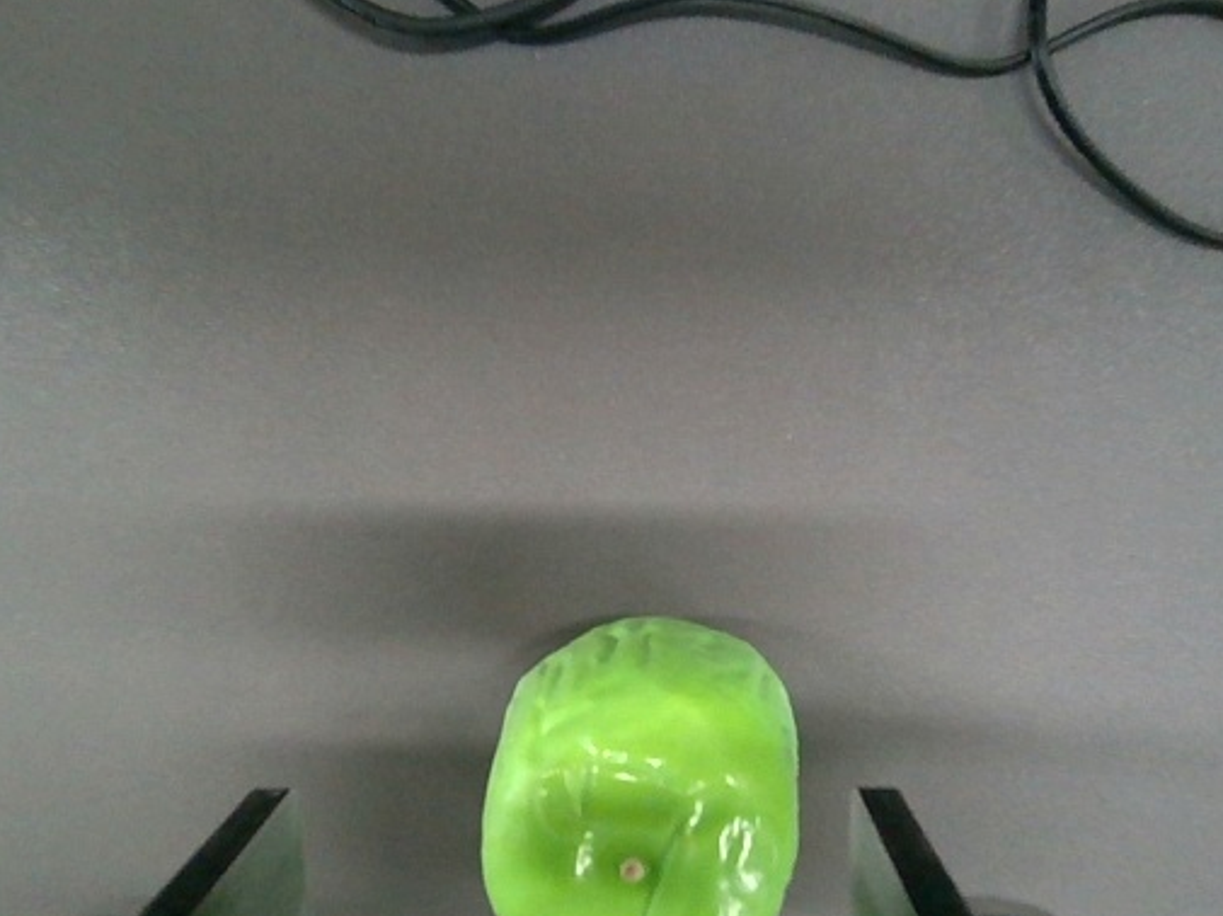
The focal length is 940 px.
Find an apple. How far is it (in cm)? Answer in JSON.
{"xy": [647, 839], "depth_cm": 17.1}
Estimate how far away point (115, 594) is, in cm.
24.5
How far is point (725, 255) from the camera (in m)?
0.226
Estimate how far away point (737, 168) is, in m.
0.224
